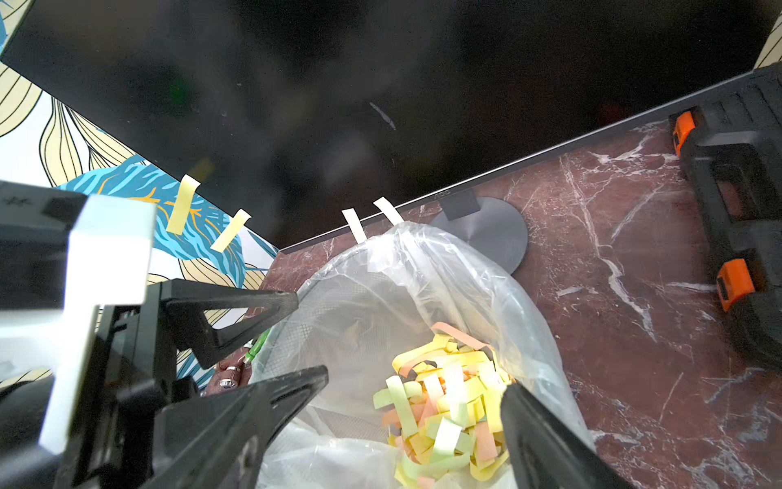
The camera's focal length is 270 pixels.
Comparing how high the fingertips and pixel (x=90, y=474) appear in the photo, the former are higher.
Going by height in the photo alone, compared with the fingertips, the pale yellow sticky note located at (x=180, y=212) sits higher.
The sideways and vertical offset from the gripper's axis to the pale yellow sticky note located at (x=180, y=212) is 0.27 meters left and 0.04 meters down.
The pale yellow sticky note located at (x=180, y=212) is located 0.39 meters from the end effector's fingertips.
